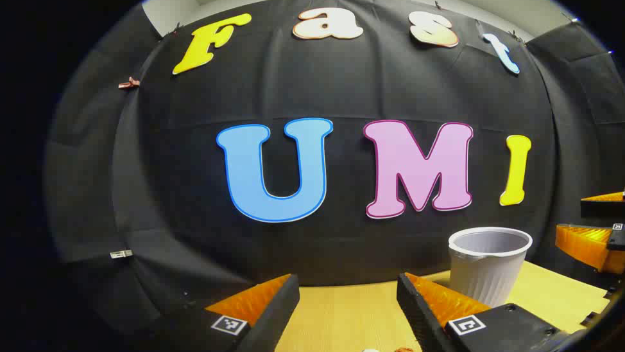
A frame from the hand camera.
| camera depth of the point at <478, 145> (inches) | 16.2 |
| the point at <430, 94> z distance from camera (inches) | 16.1 |
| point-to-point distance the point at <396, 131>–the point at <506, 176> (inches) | 15.4 |
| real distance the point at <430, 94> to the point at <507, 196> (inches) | 16.5 |
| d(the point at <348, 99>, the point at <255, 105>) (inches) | 8.3 |
